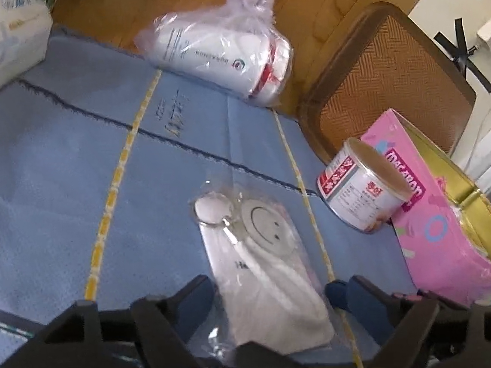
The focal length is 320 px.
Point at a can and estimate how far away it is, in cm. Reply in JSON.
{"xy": [359, 192], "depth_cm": 27.3}
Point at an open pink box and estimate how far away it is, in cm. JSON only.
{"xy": [449, 248], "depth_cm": 26.4}
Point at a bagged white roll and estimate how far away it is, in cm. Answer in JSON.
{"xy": [225, 55], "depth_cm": 31.2}
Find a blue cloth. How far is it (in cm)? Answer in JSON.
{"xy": [41, 179], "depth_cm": 13.4}
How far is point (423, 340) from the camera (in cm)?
7.3
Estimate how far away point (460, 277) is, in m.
0.26
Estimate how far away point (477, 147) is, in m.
0.67
